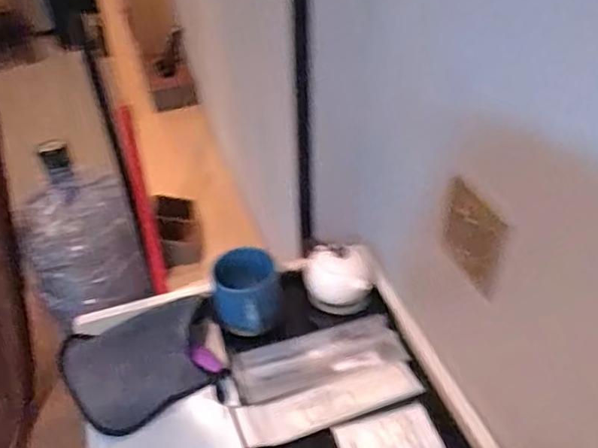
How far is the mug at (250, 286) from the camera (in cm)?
68.9
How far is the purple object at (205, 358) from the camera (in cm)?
68.9
